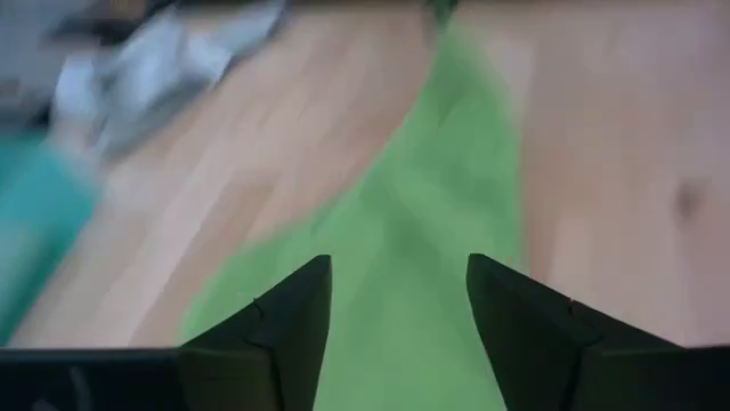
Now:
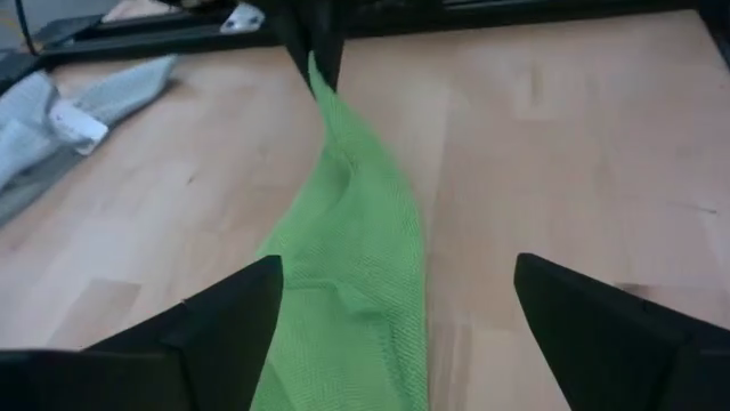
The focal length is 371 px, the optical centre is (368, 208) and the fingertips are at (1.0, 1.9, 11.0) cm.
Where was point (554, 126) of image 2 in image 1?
[629, 72]
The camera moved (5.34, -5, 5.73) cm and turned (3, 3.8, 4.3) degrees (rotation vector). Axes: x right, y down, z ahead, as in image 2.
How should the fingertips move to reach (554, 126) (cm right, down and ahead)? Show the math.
Same point in image 1: (629, 72)
Lens distortion: small
Without the rotation = (629, 72) rotated by (-3, -3.8, -4.3) degrees = (580, 82)
Parallax in y = 82 − 126 = -44 px
Pixels from centre = 82 − 208 = -126 px
Depth = (focal length × move down − pixels from centre × move ahead) / parallax = (371 × (-5) − (-126) × 5.73) / (-44) = (-1855 − (-721.98)) / (-44) = -1133.02 / (-44) = 25.8 cm
Right of the camera ≈ 13.1 cm
Down from the camera ≈ -5.8 cm
From the fingertips = (right, down, depth) − fingertips = (13.1, -5.8, 25.8) − (1.0, 1.9, 11.0) = (12.1, -7.7, 14.8) cm
Would closing now pinch that exact spot? no
